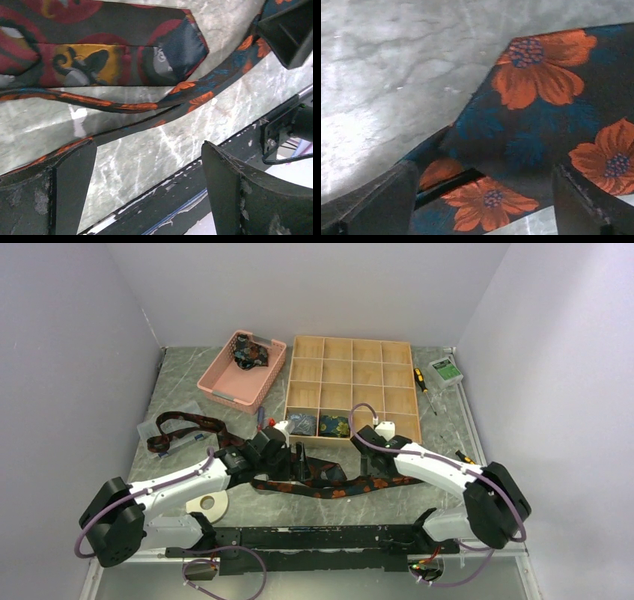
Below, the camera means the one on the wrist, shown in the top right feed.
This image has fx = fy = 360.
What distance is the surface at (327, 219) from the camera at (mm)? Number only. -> 86
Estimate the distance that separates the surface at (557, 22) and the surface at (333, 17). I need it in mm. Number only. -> 91
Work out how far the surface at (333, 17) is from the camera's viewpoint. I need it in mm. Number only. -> 145
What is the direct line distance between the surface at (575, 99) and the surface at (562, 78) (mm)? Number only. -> 10
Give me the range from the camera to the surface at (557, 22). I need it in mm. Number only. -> 153
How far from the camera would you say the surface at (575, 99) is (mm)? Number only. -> 144
